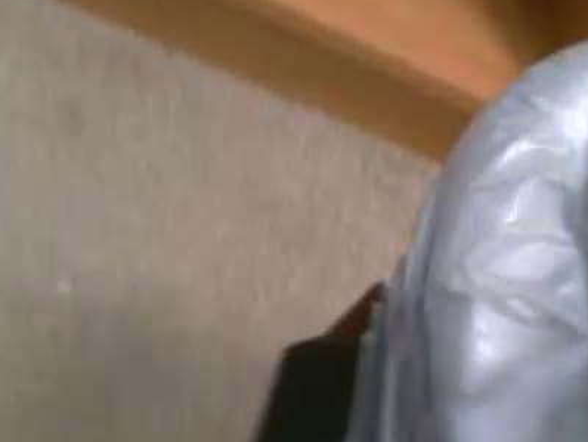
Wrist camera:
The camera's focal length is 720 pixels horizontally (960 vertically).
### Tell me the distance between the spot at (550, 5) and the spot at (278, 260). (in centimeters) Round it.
approx 23 centimeters

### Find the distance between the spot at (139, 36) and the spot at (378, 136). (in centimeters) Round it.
roughly 15 centimeters

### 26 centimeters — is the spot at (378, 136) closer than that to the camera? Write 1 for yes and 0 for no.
0

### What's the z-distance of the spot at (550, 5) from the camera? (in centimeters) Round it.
It's 49 centimeters away.

